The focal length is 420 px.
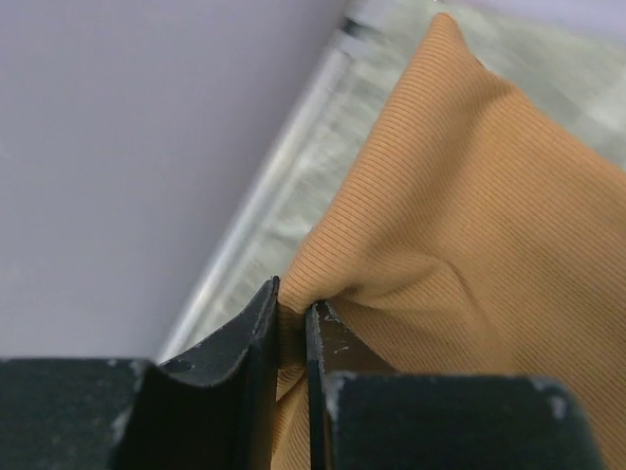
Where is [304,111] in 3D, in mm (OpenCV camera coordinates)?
(-5, -70, 235)

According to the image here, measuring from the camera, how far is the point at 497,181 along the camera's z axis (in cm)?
15.2

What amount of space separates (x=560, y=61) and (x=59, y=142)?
0.693ft

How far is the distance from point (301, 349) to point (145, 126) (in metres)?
0.140

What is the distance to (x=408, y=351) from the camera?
5.87 inches

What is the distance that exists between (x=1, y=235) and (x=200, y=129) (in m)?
0.107

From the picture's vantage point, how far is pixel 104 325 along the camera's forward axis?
25.0cm

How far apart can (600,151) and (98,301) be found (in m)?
0.255

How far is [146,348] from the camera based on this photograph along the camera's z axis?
0.933 ft

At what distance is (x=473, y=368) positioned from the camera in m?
0.143

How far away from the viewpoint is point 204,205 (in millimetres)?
257

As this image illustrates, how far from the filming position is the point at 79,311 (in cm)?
23.4

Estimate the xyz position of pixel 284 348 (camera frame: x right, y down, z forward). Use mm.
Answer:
(-9, 36, 131)

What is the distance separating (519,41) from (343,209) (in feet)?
0.359

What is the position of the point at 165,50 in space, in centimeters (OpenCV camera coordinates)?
(-6.9, -8.6, 19.2)

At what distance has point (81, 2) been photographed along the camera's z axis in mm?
161

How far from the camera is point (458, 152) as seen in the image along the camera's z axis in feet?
0.510

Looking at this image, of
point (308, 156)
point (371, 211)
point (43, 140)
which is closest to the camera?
point (371, 211)

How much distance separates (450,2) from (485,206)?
0.106 metres

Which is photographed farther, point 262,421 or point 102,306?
point 102,306

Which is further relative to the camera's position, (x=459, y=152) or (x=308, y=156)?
(x=308, y=156)

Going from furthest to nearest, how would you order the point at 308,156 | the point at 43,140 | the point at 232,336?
the point at 308,156
the point at 43,140
the point at 232,336

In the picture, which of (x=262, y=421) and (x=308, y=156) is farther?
(x=308, y=156)
